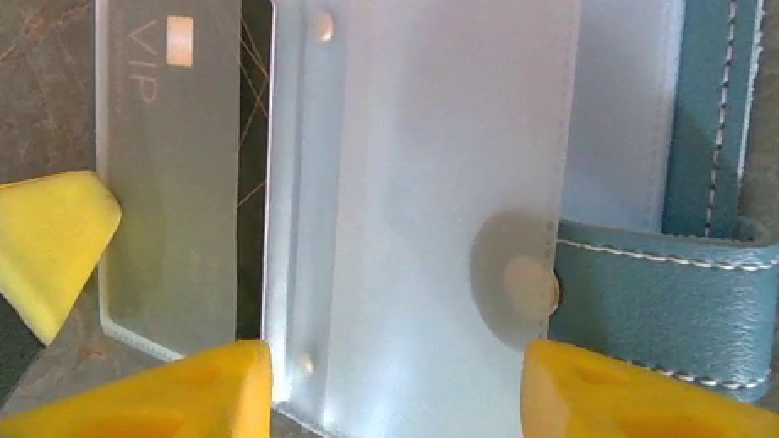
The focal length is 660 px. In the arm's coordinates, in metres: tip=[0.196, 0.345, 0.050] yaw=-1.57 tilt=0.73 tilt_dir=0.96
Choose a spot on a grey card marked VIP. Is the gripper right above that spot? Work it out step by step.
Grey card marked VIP: pixel (179, 164)
Spot straight below the gripper: (482, 323)
Gap right in the picture ≈ -0.074 m
Gap up in the picture ≈ 0.023 m
Picture right, in the arm's axes = (cos(yaw), sin(yaw)) = (cos(-1.57), sin(-1.57)) = (0.001, -1.000)
Picture up, in the arm's axes = (-sin(yaw), cos(yaw)) = (1.000, 0.001)
Move = gap right × picture right + gap up × picture up = -0.074 × (0.001, -1.000) + 0.023 × (1.000, 0.001) = (0.023, 0.074) m
New position = tip + move = (0.196, 0.345) + (0.023, 0.074) = (0.219, 0.419) m
Distance to move = √(0.023² + 0.074²) = 0.077 m
Lined up (within 0.02 m)? 0.077 ≥ 0.02, so no
